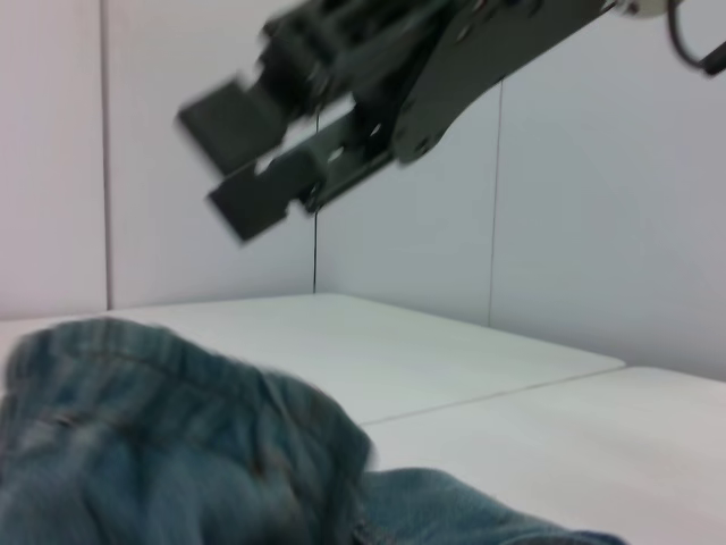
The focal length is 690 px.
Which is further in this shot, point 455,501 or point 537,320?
point 537,320

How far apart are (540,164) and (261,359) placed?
0.451m

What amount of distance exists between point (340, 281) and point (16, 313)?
530 millimetres

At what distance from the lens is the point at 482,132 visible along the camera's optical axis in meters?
0.987

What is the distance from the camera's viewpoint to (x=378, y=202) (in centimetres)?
116.3

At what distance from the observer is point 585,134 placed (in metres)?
0.858

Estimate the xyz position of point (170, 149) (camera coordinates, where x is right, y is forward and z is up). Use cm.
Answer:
(-28.1, 105.5, 19.3)

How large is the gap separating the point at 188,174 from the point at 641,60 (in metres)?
0.654

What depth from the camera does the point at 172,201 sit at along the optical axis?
41.94 inches

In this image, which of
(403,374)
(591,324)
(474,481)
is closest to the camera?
(474,481)

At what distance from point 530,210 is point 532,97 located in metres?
0.149

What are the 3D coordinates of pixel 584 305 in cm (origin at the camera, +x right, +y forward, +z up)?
(28.4, 86.3, -3.7)

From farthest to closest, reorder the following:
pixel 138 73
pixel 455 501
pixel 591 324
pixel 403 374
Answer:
pixel 138 73, pixel 591 324, pixel 403 374, pixel 455 501

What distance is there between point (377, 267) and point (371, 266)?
14mm

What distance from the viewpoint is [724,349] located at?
73.5cm

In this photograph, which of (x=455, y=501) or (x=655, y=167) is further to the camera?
(x=655, y=167)

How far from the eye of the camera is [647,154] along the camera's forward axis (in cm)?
79.6

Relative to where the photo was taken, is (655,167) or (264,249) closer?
(655,167)

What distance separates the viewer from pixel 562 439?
509 millimetres

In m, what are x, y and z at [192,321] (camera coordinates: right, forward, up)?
(-0.225, 0.954, -0.063)

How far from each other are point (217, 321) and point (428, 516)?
0.661 m

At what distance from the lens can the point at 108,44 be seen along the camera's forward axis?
0.981 m

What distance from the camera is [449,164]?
1.037m
